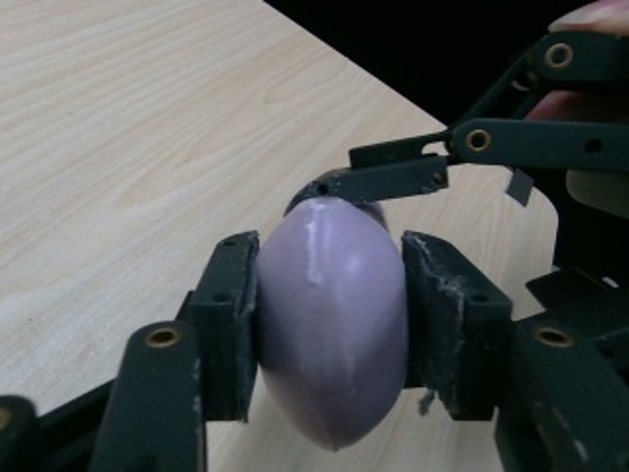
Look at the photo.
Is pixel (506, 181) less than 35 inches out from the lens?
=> Yep.
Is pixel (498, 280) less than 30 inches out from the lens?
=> Yep.
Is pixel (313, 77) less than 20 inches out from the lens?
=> Yep.
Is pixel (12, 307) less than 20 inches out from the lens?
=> Yep.
